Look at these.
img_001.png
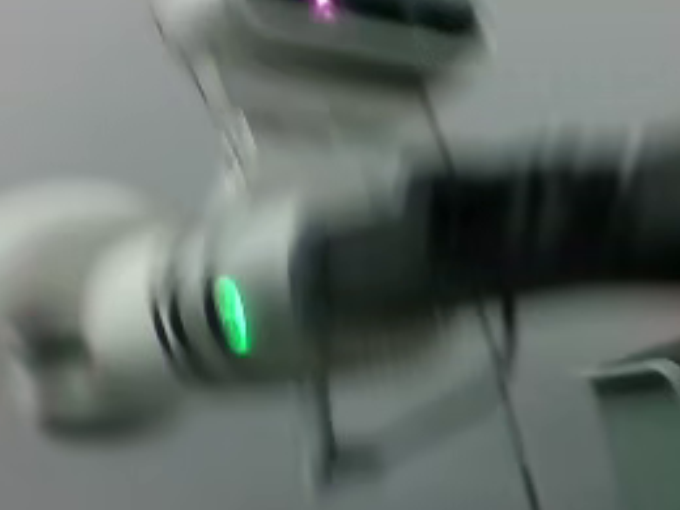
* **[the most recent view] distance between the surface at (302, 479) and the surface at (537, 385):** 11.5 centimetres
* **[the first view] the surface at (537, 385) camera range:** 71.9 centimetres
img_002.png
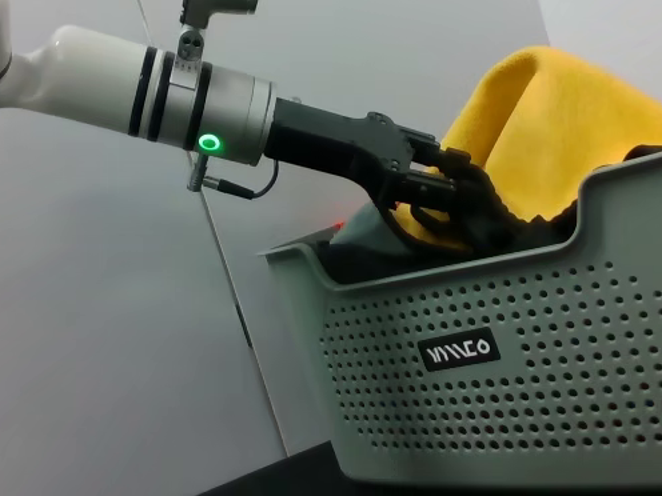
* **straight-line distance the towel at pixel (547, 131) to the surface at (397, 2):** 27.2 centimetres
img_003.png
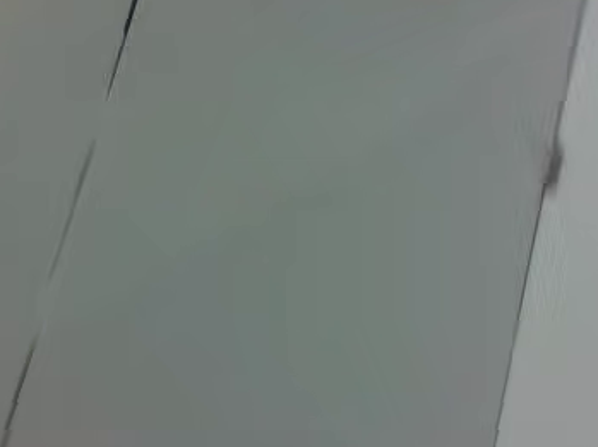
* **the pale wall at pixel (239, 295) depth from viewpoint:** 80.1 centimetres
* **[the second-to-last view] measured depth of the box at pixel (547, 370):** 48.4 centimetres
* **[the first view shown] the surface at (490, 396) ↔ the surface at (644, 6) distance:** 19.2 centimetres
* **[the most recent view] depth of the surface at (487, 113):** 93.5 centimetres
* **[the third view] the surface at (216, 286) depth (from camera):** 79.4 centimetres
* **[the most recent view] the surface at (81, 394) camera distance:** 73.3 centimetres
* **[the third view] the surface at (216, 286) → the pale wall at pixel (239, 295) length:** 1.9 centimetres
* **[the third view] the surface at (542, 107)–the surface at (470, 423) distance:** 29.8 centimetres
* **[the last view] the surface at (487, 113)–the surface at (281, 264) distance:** 24.8 centimetres
